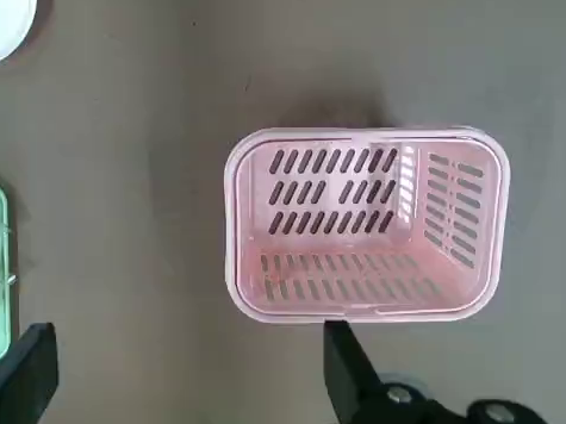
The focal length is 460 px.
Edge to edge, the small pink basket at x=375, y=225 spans 192 mm.
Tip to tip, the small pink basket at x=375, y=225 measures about 274 mm.
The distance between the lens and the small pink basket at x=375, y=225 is 610 mm.
